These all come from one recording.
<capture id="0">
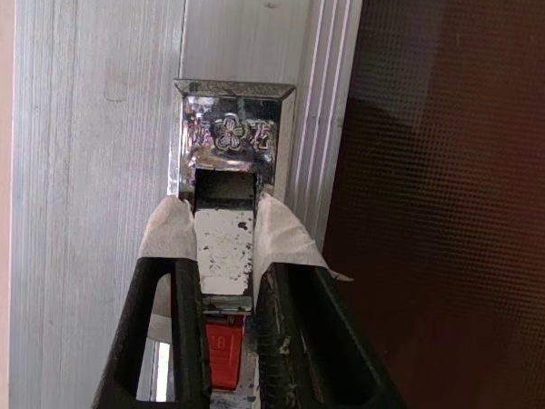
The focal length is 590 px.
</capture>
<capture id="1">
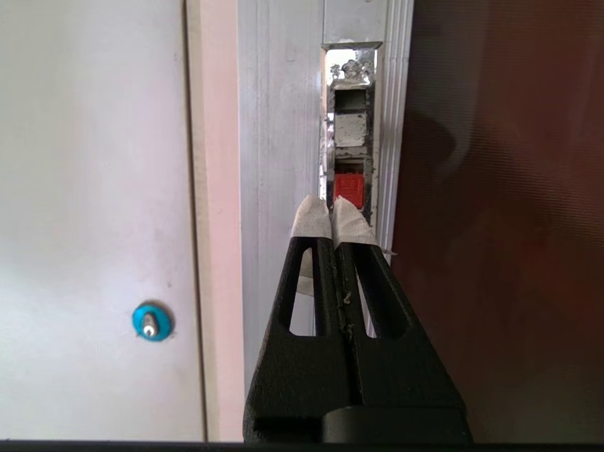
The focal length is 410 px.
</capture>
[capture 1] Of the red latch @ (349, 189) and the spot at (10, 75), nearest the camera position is the red latch @ (349, 189).
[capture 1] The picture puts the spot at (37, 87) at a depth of 271 millimeters.
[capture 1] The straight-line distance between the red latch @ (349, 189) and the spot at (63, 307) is 274 millimeters.
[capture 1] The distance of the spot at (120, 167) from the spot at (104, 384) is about 184 millimeters.
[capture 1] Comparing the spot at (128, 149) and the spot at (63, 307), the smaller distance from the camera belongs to the spot at (128, 149).
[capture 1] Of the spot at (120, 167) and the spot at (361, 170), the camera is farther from the spot at (120, 167).
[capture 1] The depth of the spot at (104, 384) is 330 millimeters.
